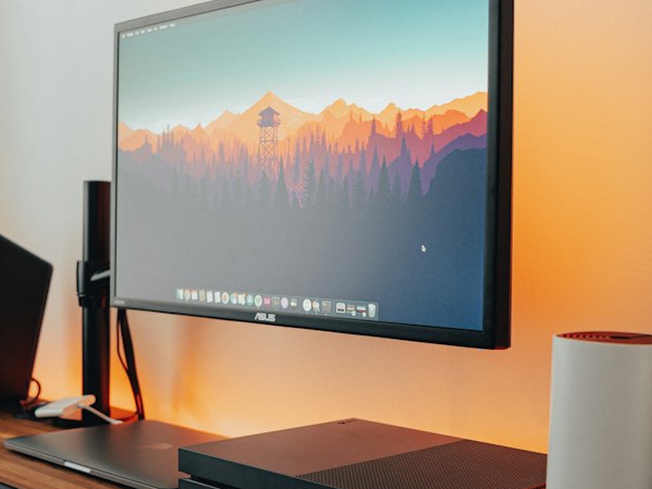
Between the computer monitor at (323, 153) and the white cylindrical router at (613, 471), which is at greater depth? The computer monitor
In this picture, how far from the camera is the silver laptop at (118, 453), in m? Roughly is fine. 1.29 metres
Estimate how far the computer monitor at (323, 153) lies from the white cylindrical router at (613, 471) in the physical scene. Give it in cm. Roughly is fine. 43 centimetres
